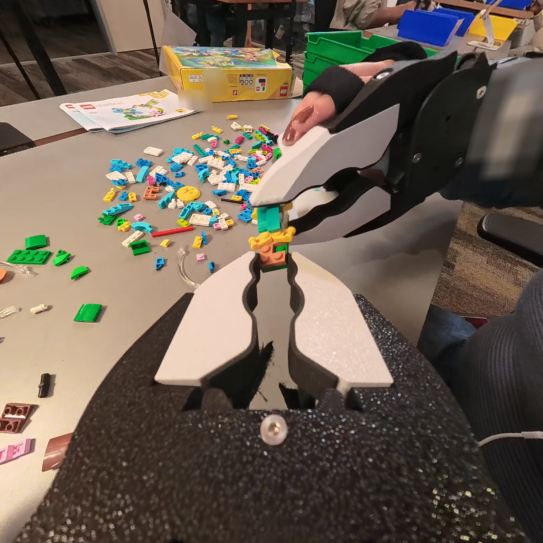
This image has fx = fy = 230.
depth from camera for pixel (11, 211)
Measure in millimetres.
The depth is 267 mm.
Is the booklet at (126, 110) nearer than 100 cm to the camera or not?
yep
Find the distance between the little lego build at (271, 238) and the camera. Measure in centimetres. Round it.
13 cm or so.
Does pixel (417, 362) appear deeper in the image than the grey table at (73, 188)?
nope
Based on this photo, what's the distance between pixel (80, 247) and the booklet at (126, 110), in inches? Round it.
My estimate is 14 in.
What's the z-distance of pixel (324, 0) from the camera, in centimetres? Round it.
Roughly 154 cm from the viewpoint.
